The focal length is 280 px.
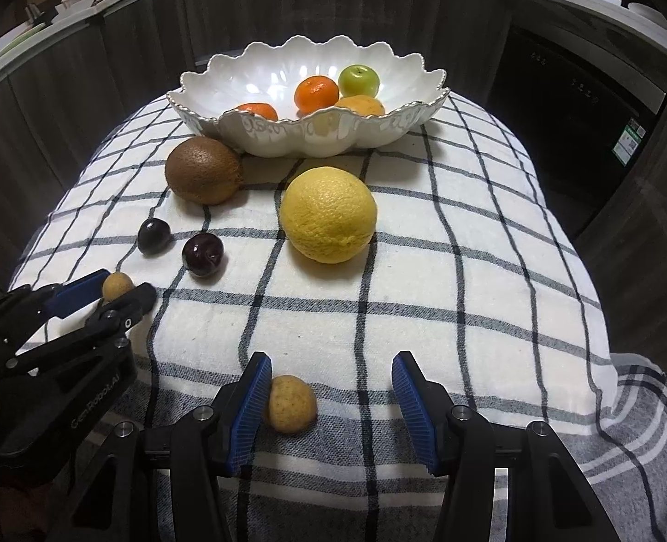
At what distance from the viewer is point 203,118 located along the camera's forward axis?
17.6 cm

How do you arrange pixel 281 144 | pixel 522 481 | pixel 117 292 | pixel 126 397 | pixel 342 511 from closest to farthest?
pixel 522 481
pixel 342 511
pixel 126 397
pixel 117 292
pixel 281 144

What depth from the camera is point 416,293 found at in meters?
0.170

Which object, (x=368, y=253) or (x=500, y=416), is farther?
(x=368, y=253)

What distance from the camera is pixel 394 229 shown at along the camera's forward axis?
0.198 metres

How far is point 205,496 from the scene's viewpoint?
4.1cm

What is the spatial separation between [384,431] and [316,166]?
8.17 inches

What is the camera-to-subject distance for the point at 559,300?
16.9cm

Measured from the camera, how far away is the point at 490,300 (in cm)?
16.8

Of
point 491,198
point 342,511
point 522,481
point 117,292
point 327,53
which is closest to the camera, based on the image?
point 522,481

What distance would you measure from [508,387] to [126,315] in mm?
220

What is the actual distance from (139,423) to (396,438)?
0.140 m

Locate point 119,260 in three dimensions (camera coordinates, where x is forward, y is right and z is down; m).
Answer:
(0.174, -0.165, -0.010)

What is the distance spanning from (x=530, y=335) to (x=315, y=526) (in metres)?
0.173

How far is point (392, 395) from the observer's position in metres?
0.135

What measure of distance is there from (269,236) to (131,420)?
14.9 cm

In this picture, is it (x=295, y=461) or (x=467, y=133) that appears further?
(x=467, y=133)

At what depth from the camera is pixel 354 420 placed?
127 mm

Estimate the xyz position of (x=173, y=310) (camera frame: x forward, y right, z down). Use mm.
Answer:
(155, -99, 24)

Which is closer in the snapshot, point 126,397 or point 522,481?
point 522,481

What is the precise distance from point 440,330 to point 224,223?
164 mm

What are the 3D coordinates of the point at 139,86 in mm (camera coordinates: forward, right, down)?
(717, -730, -714)

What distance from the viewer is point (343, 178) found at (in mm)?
150
